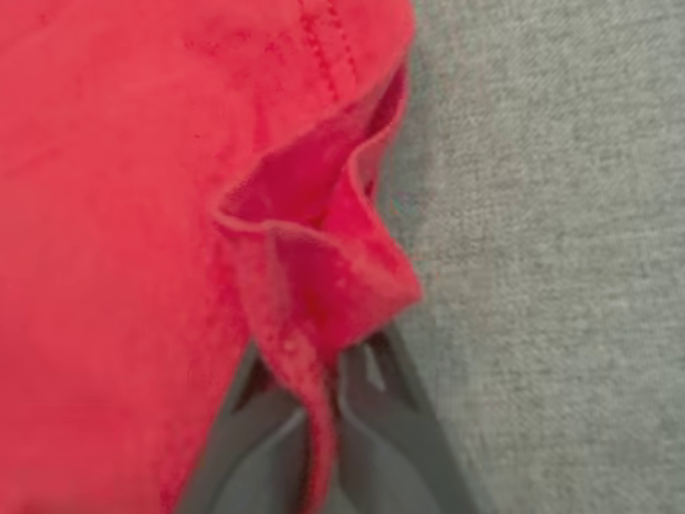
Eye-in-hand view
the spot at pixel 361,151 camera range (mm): 111
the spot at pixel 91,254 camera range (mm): 124
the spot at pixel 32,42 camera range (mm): 150
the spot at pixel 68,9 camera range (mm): 152
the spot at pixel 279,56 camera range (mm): 131
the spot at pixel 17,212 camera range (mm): 131
